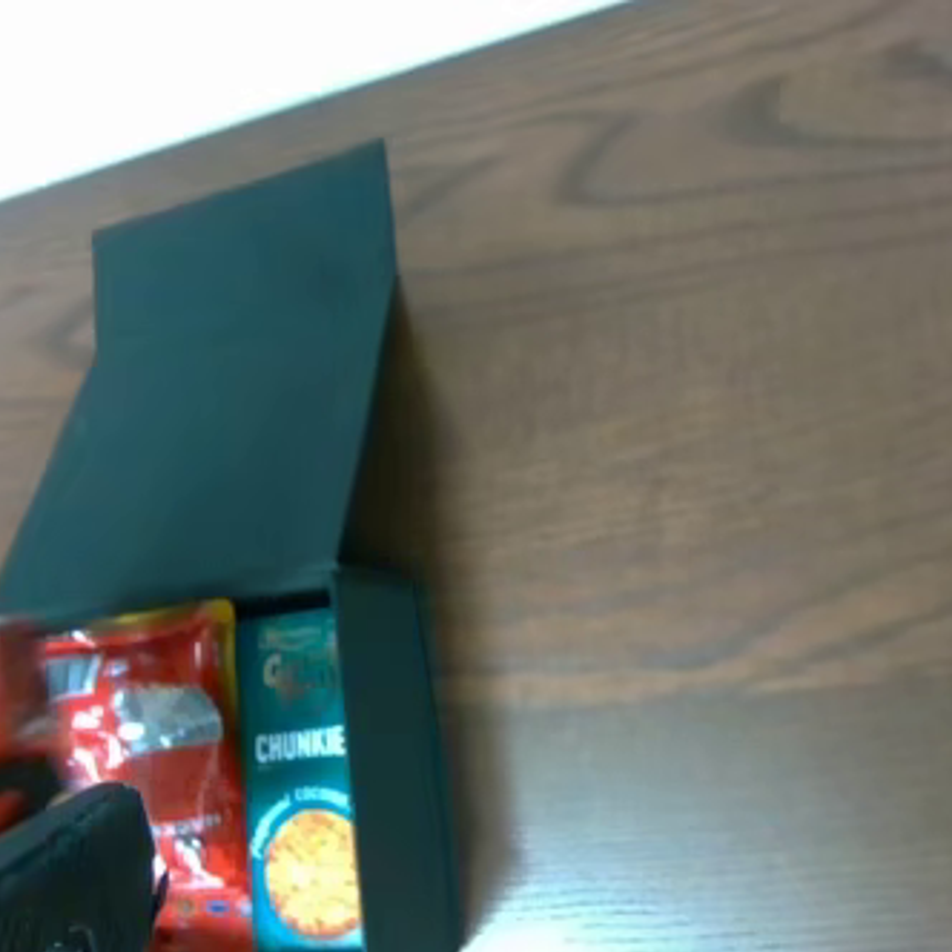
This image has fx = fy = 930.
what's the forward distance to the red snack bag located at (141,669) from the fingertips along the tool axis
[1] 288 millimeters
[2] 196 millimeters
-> 1
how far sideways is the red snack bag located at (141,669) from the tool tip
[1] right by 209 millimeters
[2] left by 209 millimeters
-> 2
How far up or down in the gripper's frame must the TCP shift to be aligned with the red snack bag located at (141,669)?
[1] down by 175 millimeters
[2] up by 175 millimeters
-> 1
